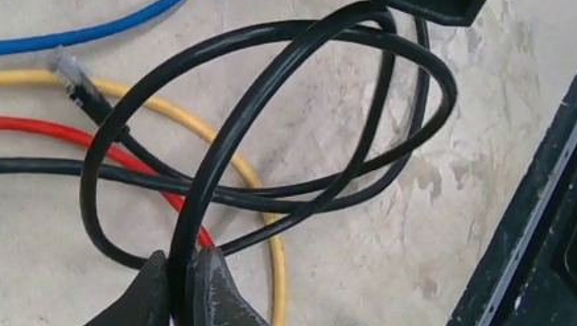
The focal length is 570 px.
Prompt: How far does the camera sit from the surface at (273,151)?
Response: 296 millimetres

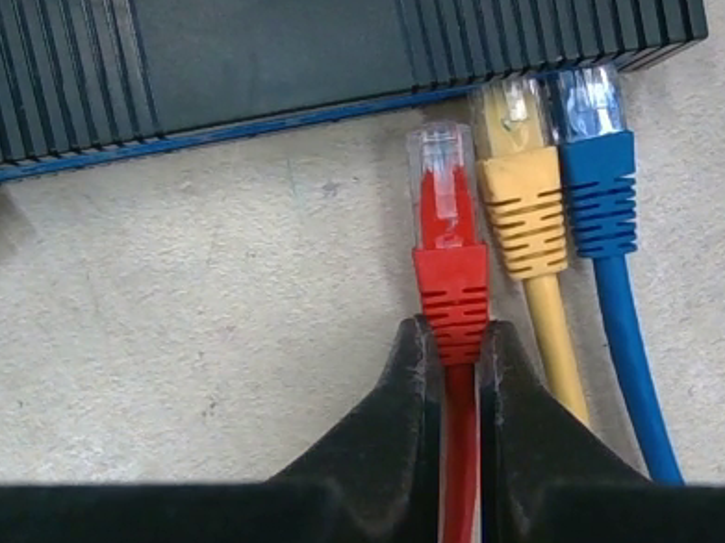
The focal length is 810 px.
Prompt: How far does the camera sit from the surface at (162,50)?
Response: 124 millimetres

